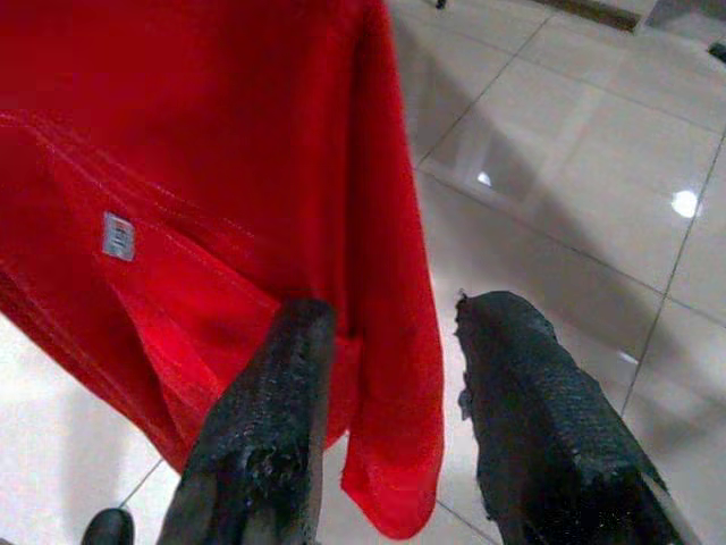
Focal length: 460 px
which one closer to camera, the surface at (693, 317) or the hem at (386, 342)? the hem at (386, 342)
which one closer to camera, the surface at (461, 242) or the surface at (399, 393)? the surface at (399, 393)
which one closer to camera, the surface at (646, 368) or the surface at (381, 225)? the surface at (381, 225)
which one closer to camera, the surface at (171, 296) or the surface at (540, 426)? the surface at (540, 426)
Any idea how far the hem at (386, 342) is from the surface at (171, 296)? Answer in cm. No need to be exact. 6 cm
